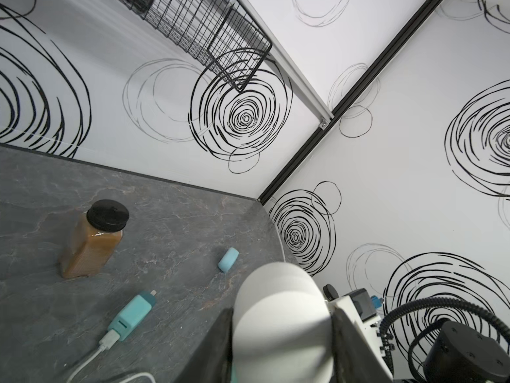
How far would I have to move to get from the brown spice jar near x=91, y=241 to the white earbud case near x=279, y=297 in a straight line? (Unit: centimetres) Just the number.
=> 30.4
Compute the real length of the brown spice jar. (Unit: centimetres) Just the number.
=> 11.2
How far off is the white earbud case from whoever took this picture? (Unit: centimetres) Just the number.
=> 8.1
